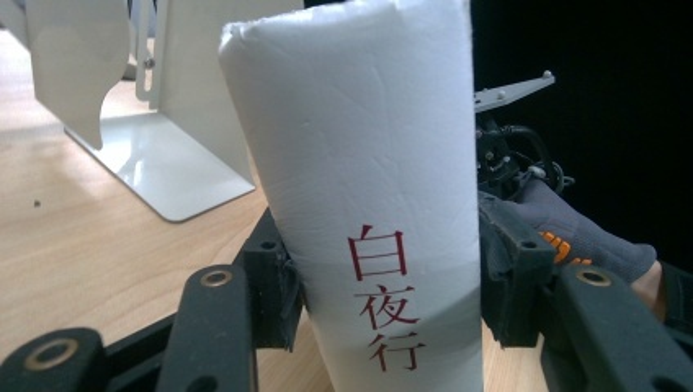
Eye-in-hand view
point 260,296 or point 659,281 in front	Point 260,296
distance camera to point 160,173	0.280 metres
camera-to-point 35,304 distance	0.177 metres
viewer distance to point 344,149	0.063 metres
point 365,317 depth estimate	0.078 metres
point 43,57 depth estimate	0.235 metres
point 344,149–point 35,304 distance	0.204 metres
